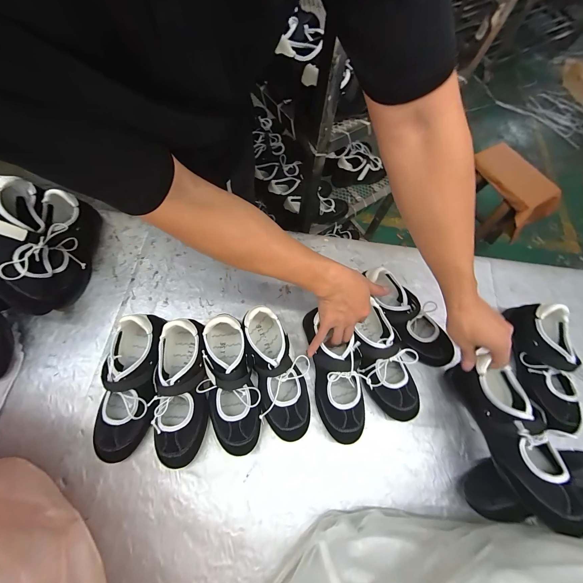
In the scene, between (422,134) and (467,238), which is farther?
(467,238)

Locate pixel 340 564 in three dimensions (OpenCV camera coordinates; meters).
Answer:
(0.063, 0.351, 0.338)

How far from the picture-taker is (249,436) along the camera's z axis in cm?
42.8

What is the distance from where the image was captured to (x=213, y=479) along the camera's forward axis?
1.451ft

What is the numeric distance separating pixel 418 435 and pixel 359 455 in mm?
117

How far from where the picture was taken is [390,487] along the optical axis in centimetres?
44.9

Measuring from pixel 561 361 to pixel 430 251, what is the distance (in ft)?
1.147

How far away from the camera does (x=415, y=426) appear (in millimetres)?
488

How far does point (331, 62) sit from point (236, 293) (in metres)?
0.433

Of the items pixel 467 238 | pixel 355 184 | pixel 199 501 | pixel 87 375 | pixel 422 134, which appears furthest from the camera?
pixel 355 184

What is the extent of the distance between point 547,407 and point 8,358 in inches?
38.40

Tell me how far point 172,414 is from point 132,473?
0.355 feet

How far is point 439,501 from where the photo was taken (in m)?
0.447

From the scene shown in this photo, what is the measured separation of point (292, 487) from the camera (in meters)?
0.448

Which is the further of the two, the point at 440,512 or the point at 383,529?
the point at 440,512

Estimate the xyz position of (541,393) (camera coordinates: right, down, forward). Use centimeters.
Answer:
(45.8, 18.7, 48.3)

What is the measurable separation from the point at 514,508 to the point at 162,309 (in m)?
0.666

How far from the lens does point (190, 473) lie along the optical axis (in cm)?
44.5

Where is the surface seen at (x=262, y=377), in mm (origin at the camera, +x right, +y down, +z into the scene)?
(-49, 147, 447)

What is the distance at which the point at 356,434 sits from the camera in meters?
0.446

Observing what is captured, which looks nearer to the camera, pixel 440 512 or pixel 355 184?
pixel 440 512

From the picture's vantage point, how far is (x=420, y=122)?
0.278 metres

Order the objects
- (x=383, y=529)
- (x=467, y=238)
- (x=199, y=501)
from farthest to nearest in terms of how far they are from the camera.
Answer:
(x=199, y=501) > (x=383, y=529) > (x=467, y=238)
